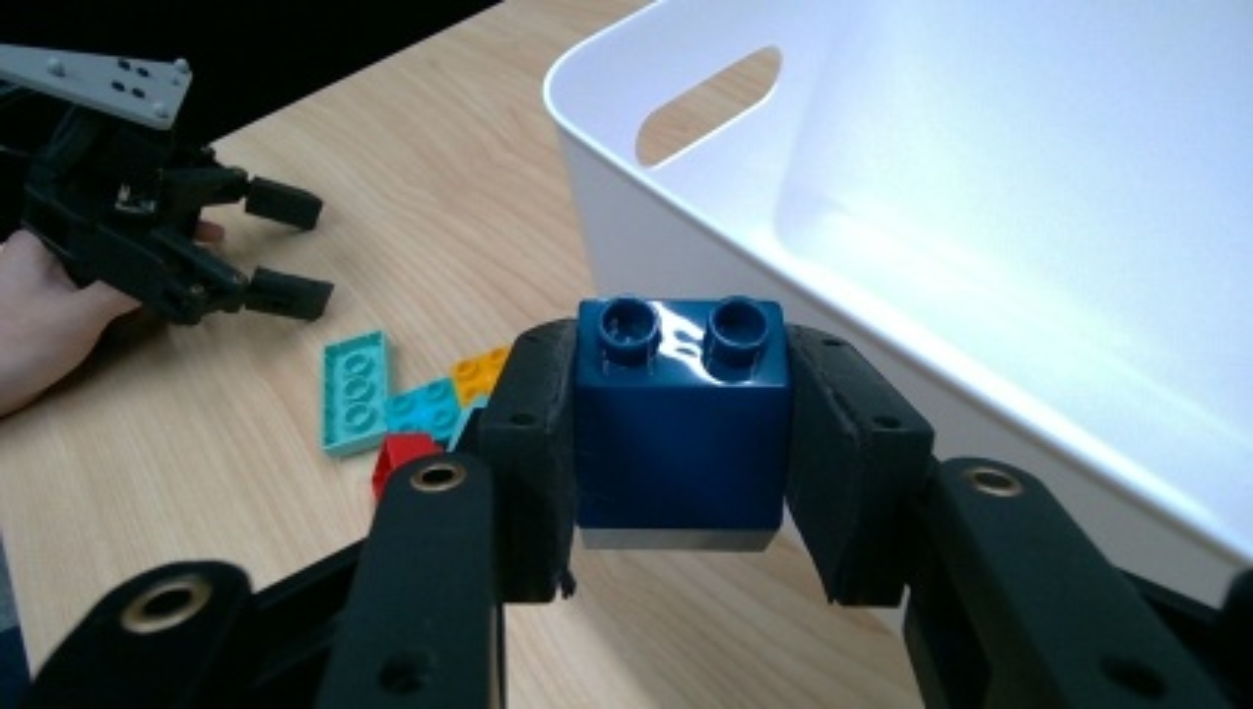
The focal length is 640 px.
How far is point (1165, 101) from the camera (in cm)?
21.6
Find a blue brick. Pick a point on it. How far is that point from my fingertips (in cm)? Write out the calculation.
Where the fingertips would meet: pixel (675, 391), depth ≈ 11.2 cm
Blue brick: pixel (353, 364), depth ≈ 32.2 cm
Ahead = object depth - fingertip depth = 32.2 - 11.2 = 21.0 cm
Right of the fingertips ≈ -14.5 cm
Down from the fingertips ≈ -0.1 cm
Straight-line distance = √(ahead² + right² + down²) = √(21.0² + (-14.5)² + (-0.1)²) = 25.5 cm
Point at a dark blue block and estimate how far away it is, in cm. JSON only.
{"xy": [681, 361], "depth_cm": 9.6}
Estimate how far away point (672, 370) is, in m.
0.095
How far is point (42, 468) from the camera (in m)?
0.316
